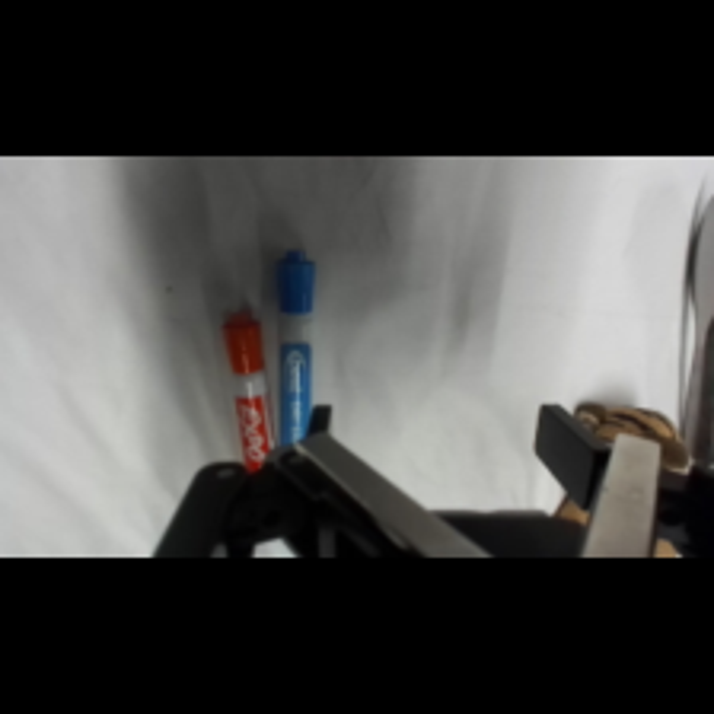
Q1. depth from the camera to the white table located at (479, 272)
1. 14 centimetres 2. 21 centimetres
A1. 2

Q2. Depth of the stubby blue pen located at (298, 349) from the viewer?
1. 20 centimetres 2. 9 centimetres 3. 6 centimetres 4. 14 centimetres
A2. 1

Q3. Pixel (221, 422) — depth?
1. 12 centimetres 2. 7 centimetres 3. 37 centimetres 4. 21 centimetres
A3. 4

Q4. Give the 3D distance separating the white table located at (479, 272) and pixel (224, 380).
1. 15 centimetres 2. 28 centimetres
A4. 1

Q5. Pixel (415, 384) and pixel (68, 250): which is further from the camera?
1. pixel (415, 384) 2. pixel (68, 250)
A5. 1

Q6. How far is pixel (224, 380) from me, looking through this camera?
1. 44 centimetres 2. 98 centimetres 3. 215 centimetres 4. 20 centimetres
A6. 4

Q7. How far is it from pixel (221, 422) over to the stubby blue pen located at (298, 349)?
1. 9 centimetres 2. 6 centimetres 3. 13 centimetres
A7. 2

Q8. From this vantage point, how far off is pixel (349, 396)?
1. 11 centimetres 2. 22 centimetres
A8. 2

